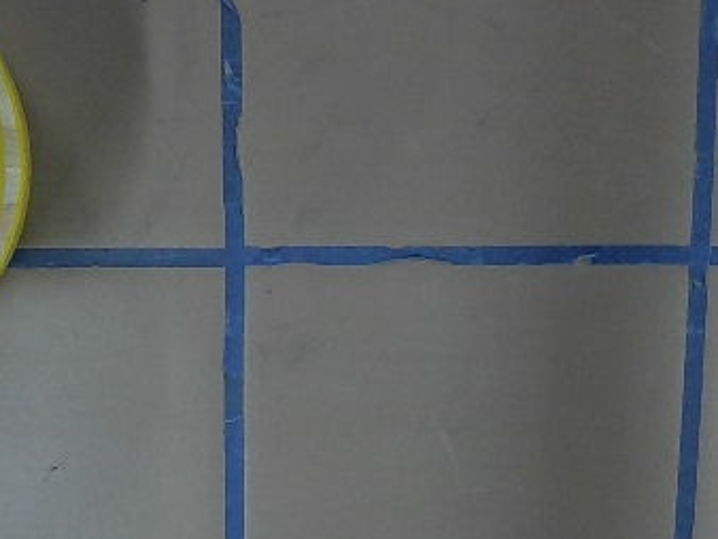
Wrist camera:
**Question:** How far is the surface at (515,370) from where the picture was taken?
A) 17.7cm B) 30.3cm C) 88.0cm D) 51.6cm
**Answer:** D) 51.6cm

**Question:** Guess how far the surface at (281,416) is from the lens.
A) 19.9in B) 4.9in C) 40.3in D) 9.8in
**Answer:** A) 19.9in

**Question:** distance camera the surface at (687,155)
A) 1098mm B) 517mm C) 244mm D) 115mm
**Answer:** B) 517mm

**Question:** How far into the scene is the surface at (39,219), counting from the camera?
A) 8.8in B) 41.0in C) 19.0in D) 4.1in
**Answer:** C) 19.0in

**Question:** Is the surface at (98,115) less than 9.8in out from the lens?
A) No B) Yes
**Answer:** A) No

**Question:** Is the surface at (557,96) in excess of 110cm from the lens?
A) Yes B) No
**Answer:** B) No

